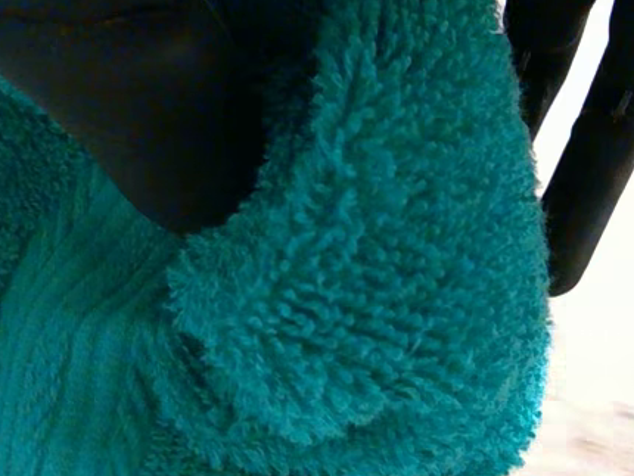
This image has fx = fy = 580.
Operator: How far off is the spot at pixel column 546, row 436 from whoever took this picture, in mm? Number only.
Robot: 482
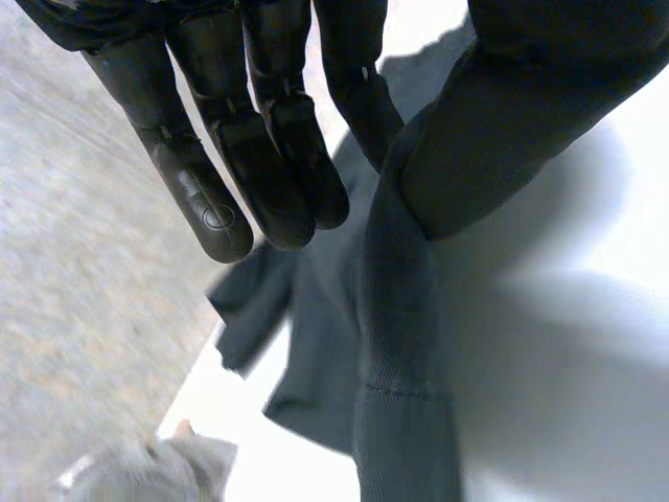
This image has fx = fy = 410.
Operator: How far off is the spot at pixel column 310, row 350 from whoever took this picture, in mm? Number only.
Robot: 311
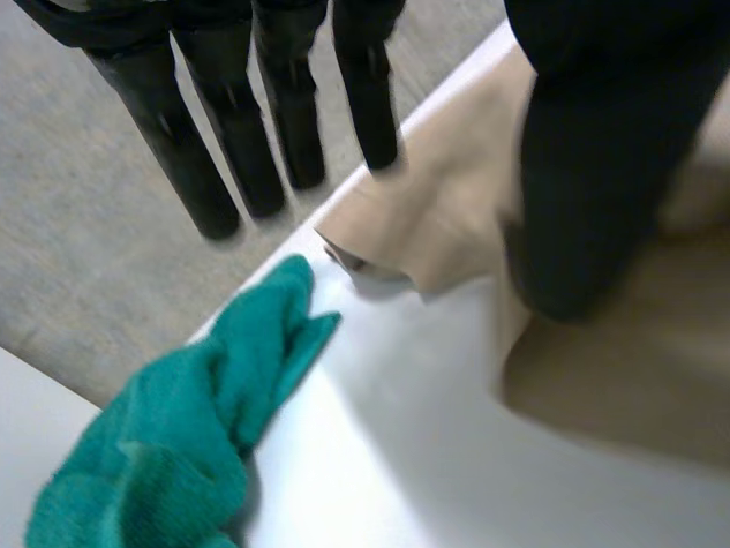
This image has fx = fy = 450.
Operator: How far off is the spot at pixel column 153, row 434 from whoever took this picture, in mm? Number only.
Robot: 222
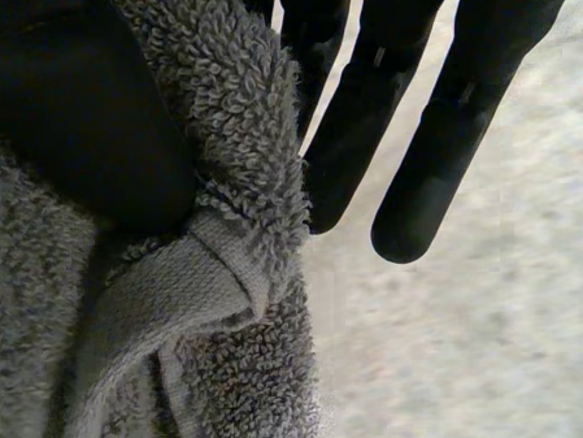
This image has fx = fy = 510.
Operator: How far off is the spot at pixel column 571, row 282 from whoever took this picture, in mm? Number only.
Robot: 510
